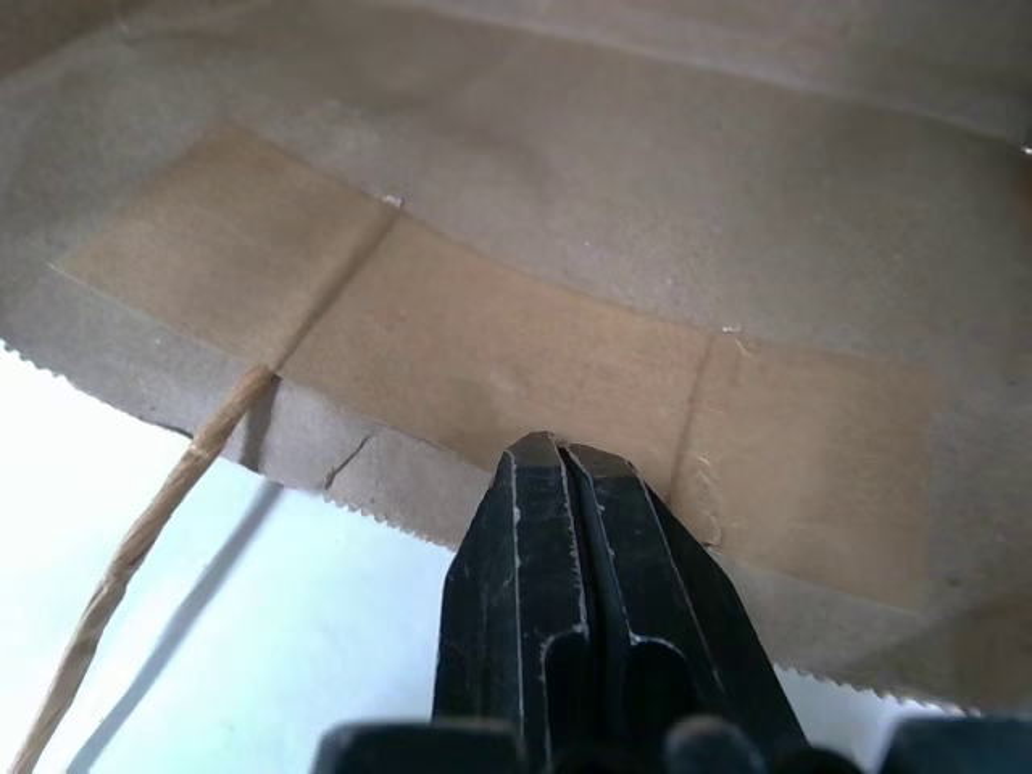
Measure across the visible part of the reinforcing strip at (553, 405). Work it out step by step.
Actual span ≈ 15.4 cm
Edges: (86, 241), (924, 535)
Span in pixels = √((924 − 86)² + (535 − 241)²) = 888 px
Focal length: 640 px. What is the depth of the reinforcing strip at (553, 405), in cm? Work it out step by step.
Distance from the camera = focal length × actual span / span in pixels = 640 × 15.4 / 888 = 11.1 cm
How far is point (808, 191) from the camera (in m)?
0.132
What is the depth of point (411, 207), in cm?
13.4
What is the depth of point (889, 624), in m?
0.089
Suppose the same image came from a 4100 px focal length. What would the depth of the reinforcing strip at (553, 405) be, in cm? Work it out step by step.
Distance from the camera = focal length × actual span / span in pixels = 4100 × 15.4 / 888 = 71.1 cm
